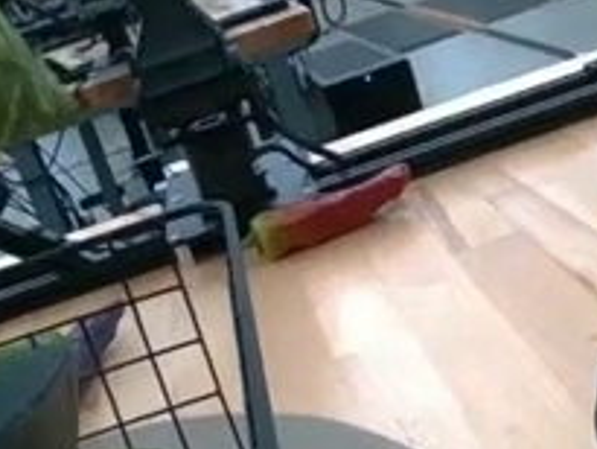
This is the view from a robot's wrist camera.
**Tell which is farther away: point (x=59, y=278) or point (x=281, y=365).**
The more distant is point (x=59, y=278).

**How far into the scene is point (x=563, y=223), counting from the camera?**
Looks like 61.7 centimeters.

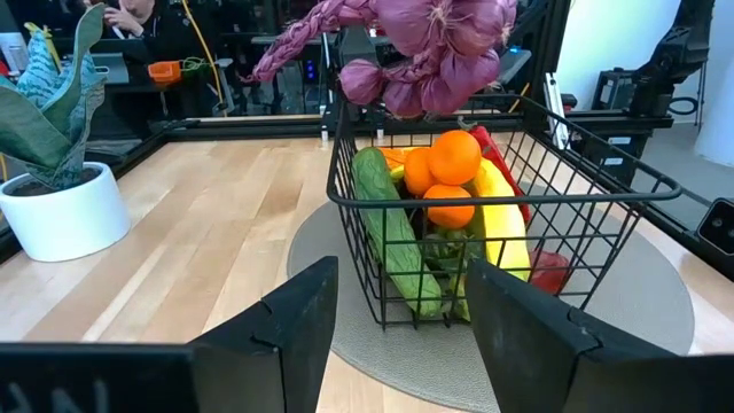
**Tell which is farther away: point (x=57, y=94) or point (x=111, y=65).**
The more distant is point (x=111, y=65).

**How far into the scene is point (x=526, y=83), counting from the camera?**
Looks like 72.0 centimeters.

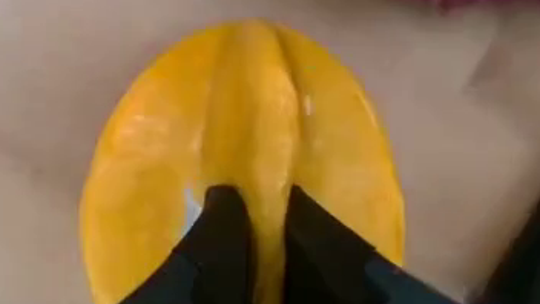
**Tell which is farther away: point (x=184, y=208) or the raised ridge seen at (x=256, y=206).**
The more distant is point (x=184, y=208).

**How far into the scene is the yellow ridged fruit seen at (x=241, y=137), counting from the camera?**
Looks like 10.3 centimeters.

